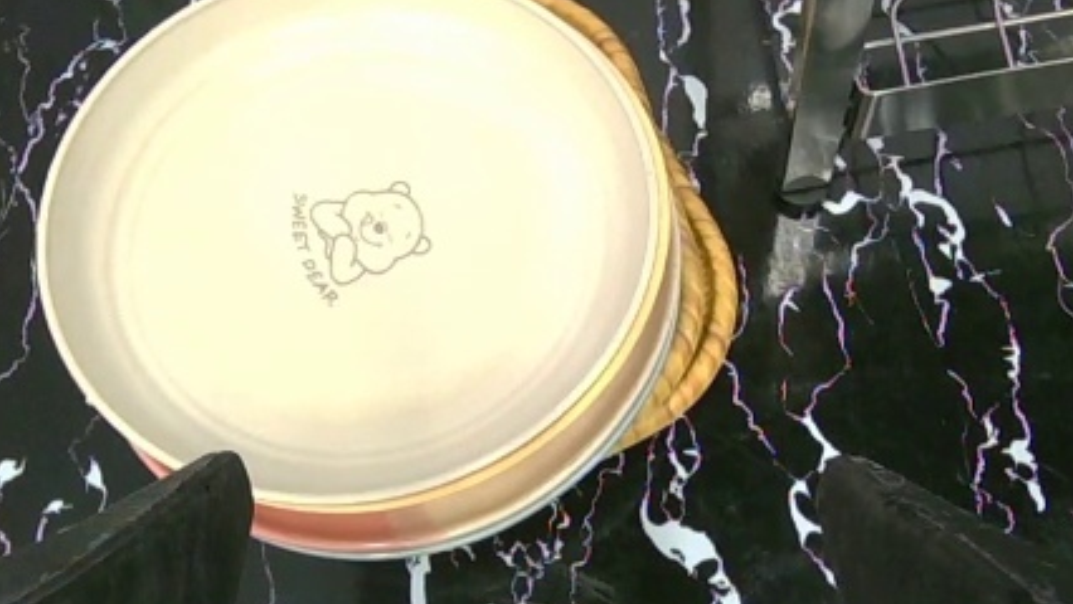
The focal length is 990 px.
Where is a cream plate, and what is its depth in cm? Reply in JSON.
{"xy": [351, 237], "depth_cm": 33.0}
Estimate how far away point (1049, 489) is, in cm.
35.0
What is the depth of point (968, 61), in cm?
40.6
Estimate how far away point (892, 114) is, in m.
0.335
